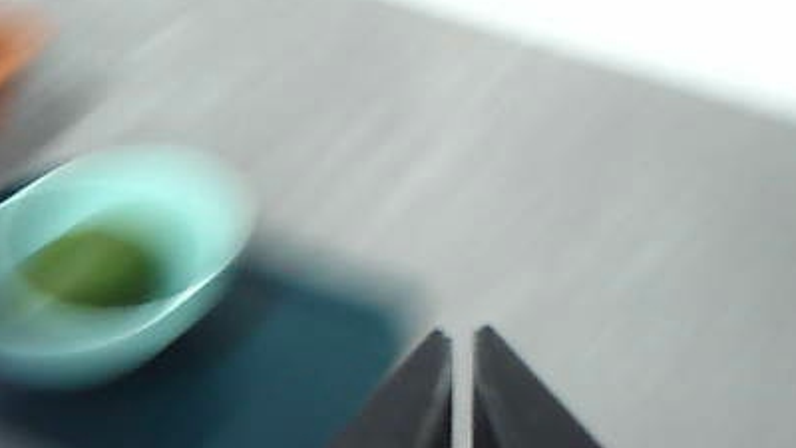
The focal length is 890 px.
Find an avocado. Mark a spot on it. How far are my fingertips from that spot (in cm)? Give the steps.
Where the fingertips would meet: pixel (464, 357), depth ≈ 12.3 cm
Avocado: pixel (94, 267), depth ≈ 43.4 cm
Ahead = object depth − fingertip depth = 43.4 − 12.3 = 31.1 cm
Right of the fingertips ≈ -17.6 cm
Down from the fingertips ≈ 3.1 cm
Straight-line distance = √(ahead² + right² + down²) = √(31.1² + (-17.6)² + 3.1²) = 35.9 cm
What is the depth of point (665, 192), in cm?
62.7
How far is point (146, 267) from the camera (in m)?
0.450
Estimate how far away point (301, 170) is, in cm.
59.7
